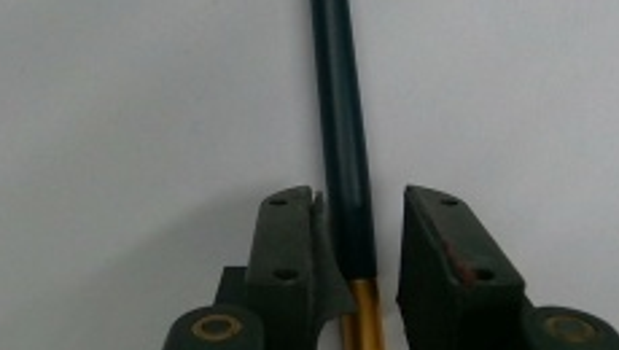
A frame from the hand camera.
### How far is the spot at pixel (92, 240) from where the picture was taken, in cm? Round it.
11 cm

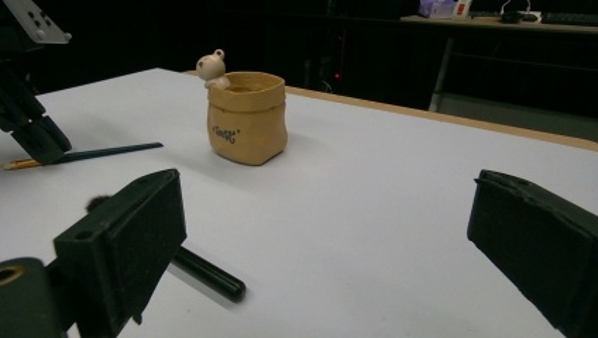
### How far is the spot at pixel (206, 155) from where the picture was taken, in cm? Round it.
33 cm

